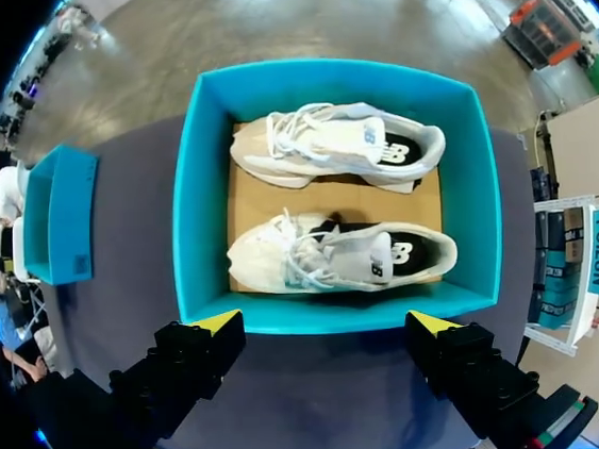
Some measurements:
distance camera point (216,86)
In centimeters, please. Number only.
24.5
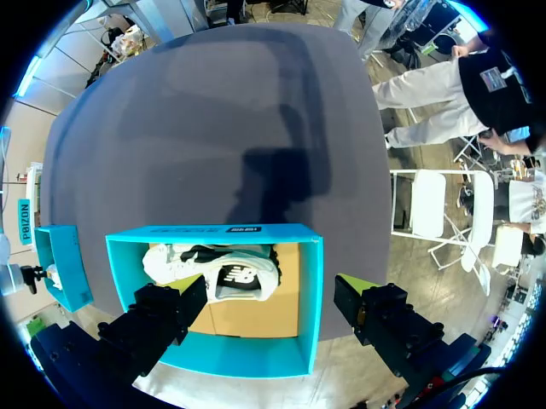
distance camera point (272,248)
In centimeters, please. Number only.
36.6
